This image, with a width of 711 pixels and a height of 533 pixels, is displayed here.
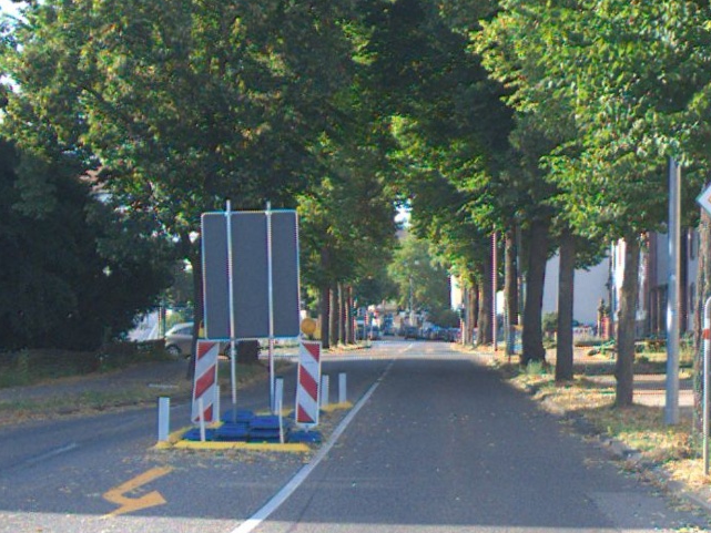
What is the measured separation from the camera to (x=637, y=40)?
63.9 feet

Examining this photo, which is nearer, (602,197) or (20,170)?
(602,197)

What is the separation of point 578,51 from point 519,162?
27074mm

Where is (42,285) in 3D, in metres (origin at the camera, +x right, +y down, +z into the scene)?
(-8.96, 0.52, 51.97)

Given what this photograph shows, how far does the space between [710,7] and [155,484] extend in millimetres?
7679

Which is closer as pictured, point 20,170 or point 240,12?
point 240,12

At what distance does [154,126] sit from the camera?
40.0 metres

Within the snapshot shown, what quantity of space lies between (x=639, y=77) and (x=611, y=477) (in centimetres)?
410

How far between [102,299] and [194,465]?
38160 millimetres

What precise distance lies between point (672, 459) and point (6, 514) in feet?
24.9

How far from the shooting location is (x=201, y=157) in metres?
40.4

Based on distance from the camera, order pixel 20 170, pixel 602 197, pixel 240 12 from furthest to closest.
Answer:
pixel 20 170 > pixel 240 12 > pixel 602 197

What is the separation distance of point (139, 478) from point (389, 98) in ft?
131

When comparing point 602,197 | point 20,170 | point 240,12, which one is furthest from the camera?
point 20,170

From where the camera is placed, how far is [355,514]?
14867mm

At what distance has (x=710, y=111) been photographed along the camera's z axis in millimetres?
18713

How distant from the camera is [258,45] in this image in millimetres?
41296

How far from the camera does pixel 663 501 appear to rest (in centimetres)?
1598

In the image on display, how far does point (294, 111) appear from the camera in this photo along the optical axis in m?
41.5

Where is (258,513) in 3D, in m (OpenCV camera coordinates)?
(-0.79, 1.94, 14.70)

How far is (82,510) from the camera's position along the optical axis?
14.8 m

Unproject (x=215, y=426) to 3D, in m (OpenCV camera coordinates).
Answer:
(-1.99, 2.17, 25.72)
